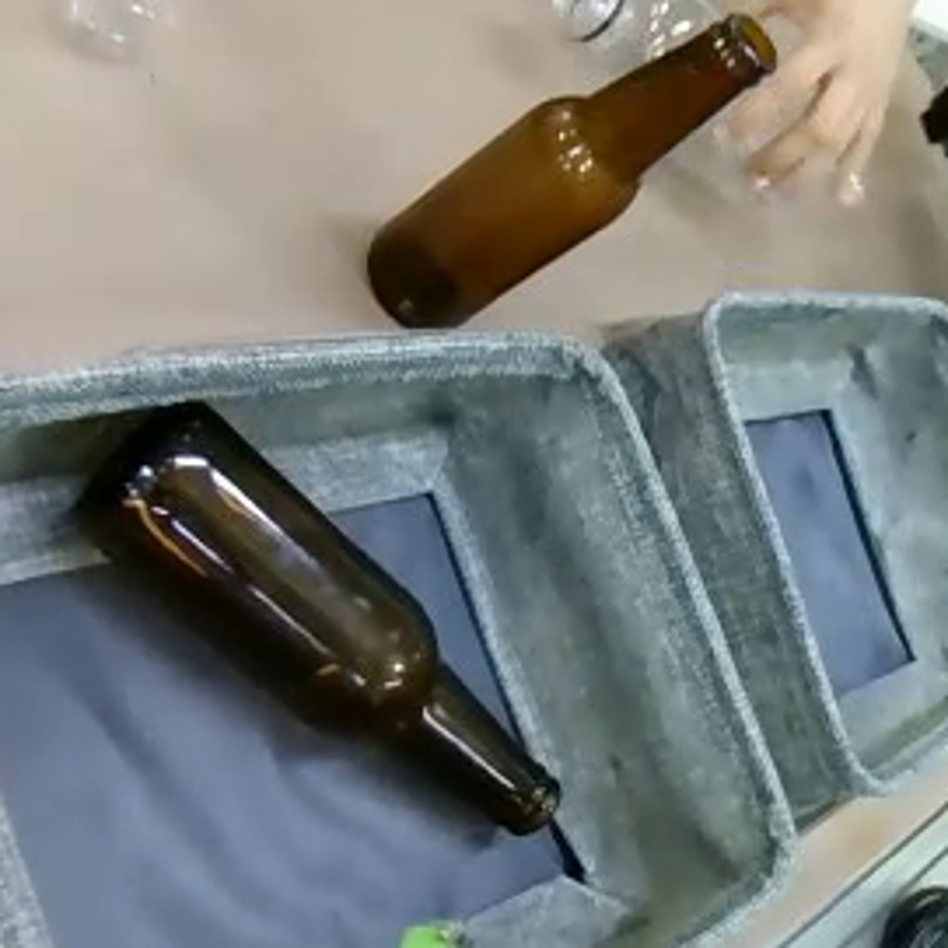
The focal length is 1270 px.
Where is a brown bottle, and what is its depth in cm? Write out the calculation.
Pixel: (550, 183)
Edges: (528, 112), (612, 219)
Size in the image = √((612 − 528)² + (219 − 112)²) = 136 px
True size ≈ 5.2 cm
Distance = focal length × true size ÷ size in the image = 1270 × 5.2 ÷ 136 = 48.6 cm
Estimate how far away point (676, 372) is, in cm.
51.3
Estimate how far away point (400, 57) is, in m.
0.57
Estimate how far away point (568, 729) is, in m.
0.50
